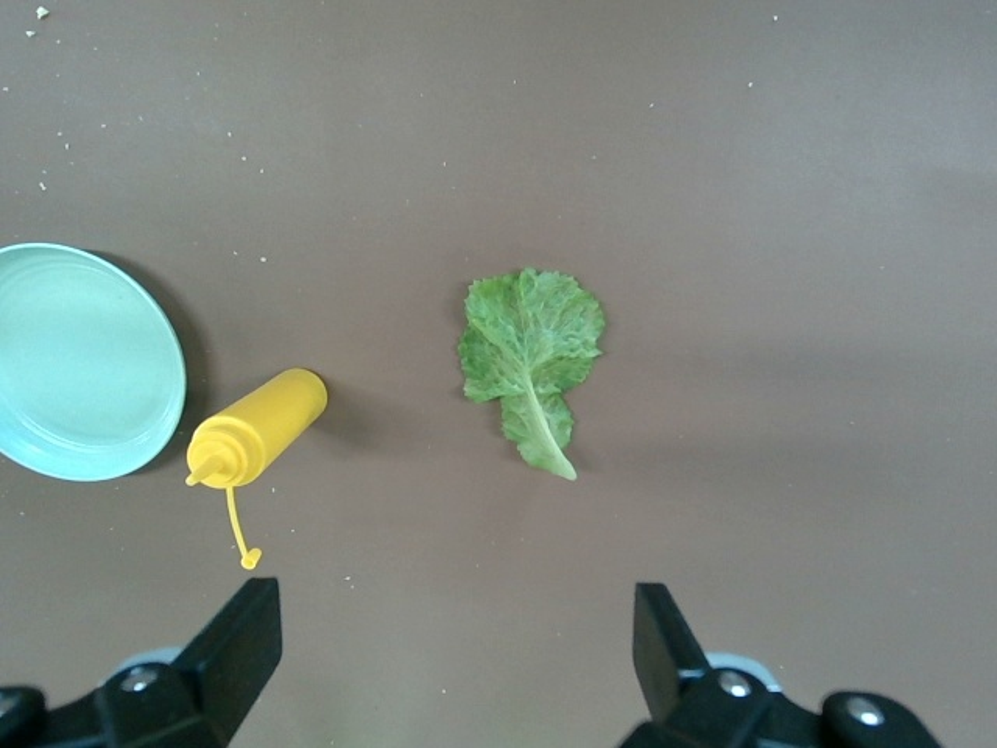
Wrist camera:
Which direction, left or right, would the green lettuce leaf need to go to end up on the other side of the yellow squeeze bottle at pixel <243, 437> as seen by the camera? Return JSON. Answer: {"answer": "left"}
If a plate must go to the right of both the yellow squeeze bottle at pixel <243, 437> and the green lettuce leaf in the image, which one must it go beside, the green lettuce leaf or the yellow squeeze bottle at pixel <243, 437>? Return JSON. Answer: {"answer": "the green lettuce leaf"}
